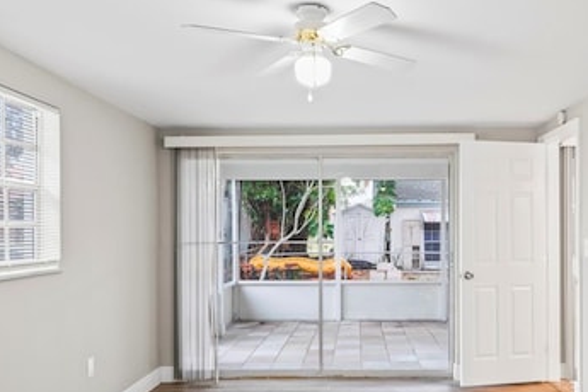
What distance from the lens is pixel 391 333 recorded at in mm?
5822

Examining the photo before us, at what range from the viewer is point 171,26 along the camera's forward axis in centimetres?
250

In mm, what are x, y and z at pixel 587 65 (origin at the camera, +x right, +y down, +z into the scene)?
(1630, -726, 2823)

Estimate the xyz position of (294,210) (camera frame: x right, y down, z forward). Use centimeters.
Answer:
(2, 15, 538)

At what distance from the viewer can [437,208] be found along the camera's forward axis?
5.03 metres

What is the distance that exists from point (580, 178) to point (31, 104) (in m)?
3.46

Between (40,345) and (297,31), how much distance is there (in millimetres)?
2188

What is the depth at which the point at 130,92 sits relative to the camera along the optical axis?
3.71 m

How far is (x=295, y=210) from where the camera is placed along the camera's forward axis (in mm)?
5375

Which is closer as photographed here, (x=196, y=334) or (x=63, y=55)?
(x=63, y=55)

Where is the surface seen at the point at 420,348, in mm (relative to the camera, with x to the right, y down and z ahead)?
(1303, 1569, 5311)

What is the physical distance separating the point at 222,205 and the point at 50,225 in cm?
183

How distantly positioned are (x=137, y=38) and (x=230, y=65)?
54 centimetres

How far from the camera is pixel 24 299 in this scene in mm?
2957

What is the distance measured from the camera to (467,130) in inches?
178

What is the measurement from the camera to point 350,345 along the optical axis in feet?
18.1

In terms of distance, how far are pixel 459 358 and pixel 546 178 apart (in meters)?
1.71

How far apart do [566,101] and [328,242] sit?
8.55 feet

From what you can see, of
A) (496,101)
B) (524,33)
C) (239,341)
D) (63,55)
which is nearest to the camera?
(524,33)

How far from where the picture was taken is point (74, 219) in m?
3.49

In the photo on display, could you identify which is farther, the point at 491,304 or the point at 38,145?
the point at 491,304

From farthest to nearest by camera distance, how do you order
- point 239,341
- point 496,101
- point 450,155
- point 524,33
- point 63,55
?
point 239,341 > point 450,155 > point 496,101 > point 63,55 > point 524,33
